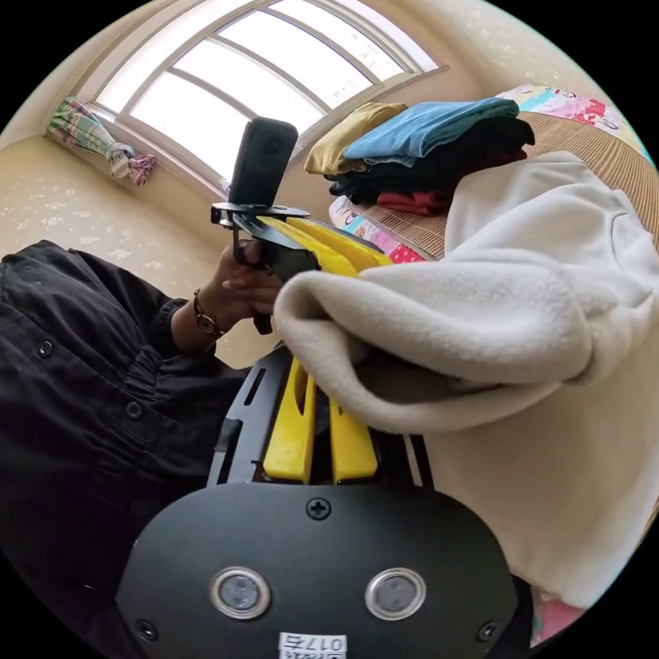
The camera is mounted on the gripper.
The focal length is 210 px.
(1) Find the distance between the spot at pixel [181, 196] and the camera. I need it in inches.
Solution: 42.8 in
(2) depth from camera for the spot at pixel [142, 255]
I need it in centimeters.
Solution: 79.6 cm
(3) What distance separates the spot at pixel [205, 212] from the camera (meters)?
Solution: 1.230 m
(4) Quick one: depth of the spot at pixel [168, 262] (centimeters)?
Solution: 94.2 cm
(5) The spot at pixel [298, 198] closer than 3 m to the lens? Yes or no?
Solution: yes
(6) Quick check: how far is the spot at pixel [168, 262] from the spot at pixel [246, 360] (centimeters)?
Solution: 71.2 cm
